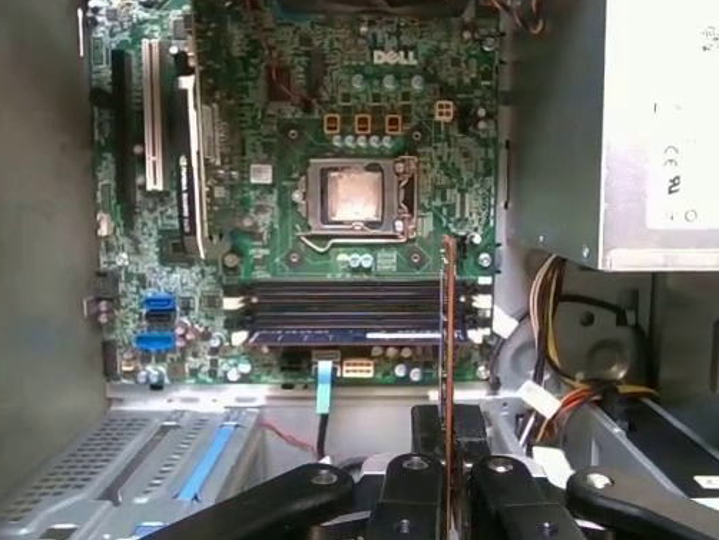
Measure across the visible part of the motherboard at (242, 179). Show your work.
Physical span ≈ 24.4 cm
Endpoints: (96, 179), (496, 179)
Span in pixels = 496 - 96 = 400 px
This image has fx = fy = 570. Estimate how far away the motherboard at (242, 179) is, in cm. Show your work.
Distance = focal length × physical span / span in pixels = 570 × 24.4 / 400 = 34.8 cm
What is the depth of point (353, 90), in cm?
34.3
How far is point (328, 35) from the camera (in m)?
0.339
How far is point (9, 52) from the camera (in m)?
0.269
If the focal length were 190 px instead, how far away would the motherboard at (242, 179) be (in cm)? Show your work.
Distance = focal length × physical span / span in pixels = 190 × 24.4 / 400 = 11.6 cm
